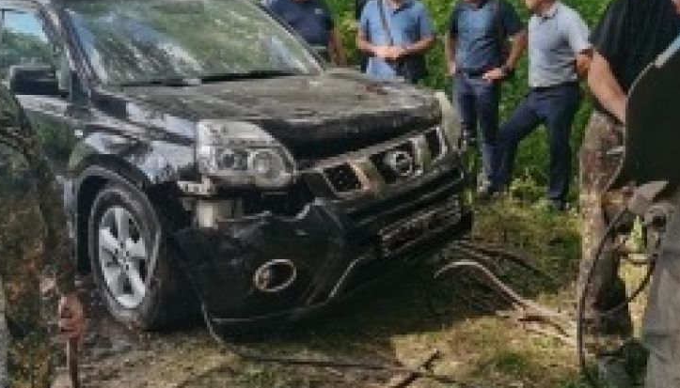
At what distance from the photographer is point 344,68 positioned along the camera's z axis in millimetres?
6051

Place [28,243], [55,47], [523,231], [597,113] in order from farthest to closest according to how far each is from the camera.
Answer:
[523,231] → [55,47] → [597,113] → [28,243]

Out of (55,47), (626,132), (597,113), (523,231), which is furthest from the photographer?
(523,231)

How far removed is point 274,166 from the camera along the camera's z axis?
14.0 ft

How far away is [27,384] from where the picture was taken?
12.0ft

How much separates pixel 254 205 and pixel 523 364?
4.67ft

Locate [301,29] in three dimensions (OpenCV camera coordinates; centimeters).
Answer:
(-32, -135, 767)

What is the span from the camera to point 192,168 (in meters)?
4.31

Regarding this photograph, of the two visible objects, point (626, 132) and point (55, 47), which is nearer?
point (626, 132)

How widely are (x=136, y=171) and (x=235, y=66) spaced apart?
1.08m

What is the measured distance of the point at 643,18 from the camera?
12.9 feet

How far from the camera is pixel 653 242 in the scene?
3.50 m

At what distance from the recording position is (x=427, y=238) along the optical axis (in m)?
4.84

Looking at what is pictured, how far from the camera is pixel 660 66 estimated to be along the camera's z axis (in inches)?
83.9

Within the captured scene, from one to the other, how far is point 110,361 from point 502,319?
1983 millimetres

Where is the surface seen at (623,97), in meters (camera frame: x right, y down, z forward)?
(1.14, -0.39, 3.88)

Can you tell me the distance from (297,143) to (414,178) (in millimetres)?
722

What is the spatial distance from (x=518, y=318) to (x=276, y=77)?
1862 millimetres

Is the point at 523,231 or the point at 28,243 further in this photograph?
the point at 523,231

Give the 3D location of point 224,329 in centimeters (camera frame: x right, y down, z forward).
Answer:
(-55, 64, 449)

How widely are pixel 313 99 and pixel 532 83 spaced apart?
2.65 meters

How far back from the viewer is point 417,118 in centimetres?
489

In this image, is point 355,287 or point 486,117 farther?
point 486,117
